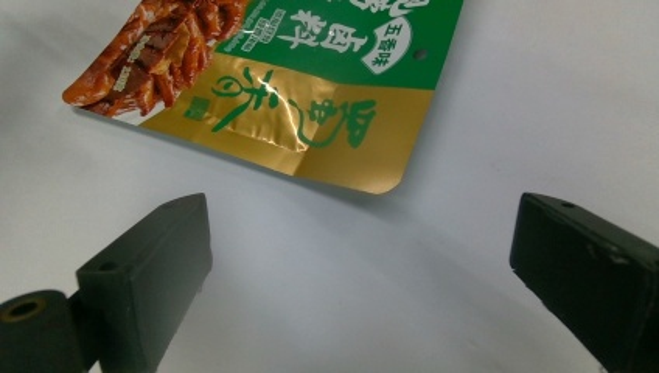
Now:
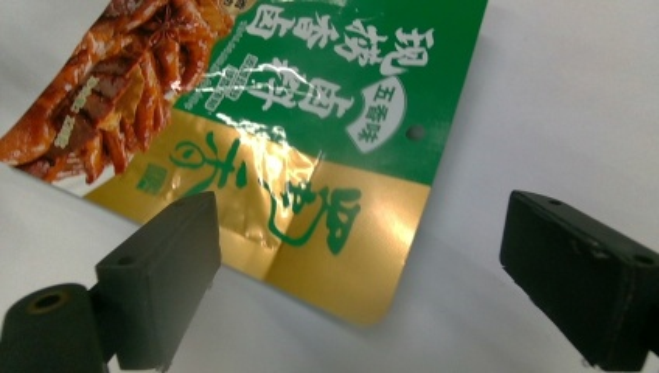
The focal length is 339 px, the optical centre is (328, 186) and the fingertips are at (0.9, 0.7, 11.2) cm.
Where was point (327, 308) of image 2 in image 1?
[349, 187]
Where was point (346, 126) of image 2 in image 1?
[362, 57]
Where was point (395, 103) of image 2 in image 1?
[402, 35]
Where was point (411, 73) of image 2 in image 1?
[415, 12]
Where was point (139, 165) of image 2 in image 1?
[185, 98]
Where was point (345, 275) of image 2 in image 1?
[364, 161]
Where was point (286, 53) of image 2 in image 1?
[309, 6]
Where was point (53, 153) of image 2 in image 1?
[112, 95]
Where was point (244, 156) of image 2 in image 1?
[276, 83]
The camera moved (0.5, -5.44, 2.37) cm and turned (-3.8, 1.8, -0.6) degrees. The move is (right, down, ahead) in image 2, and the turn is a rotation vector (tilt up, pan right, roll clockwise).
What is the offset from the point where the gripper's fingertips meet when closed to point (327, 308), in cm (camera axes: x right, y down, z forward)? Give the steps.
Match in image 1: (349, 187)
Lens distortion: small
With the camera's turn undone = (349, 187) rotated by (3.8, -1.8, 0.6) degrees = (338, 165)
Parallax in y = 165 − 308 = -143 px
Pixels from centre = 165 − 186 = -21 px
Depth = (focal length × move down − pixels from centre × move ahead) / parallax = (339 × (-5.44) − (-21) × 2.37) / (-143) = (-1844.16 − (-49.77)) / (-143) = -1794.39 / (-143) = 12.5 cm
Right of the camera = (x − centre x) × depth / focal length = (327 − 328) × 12.5 / 339 = 0.0 cm
Down from the camera = (y − centre y) × depth / focal length = (308 − 186) × 12.5 / 339 = 4.5 cm
Offset = (right, down, depth) − fingertips = (0.0, 4.5, 12.5) − (0.9, 0.7, 11.2) = (-0.9, 3.8, 1.3) cm
Between the fingers? no
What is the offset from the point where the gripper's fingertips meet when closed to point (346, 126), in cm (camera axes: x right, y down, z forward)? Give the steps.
Match in image 1: (362, 57)
Lens distortion: small
With the camera's turn undone = (362, 57) rotated by (3.8, -1.8, 0.6) degrees = (354, 31)
Parallax in y = 31 − 126 = -95 px
Pixels from centre = 31 − 186 = -155 px
Depth = (focal length × move down − pixels from centre × move ahead) / parallax = (339 × (-5.44) − (-155) × 2.37) / (-95) = (-1844.16 − (-367.35)) / (-95) = -1476.81 / (-95) = 15.5 cm
Right of the camera = (x − centre x) × depth / focal length = (346 − 328) × 15.5 / 339 = 0.8 cm
Down from the camera = (y − centre y) × depth / focal length = (126 − 186) × 15.5 / 339 = -2.7 cm
Offset = (right, down, depth) − fingertips = (0.8, -2.7, 15.5) − (0.9, 0.7, 11.2) = (-0.1, -3.4, 4.3) cm
Between the fingers? no
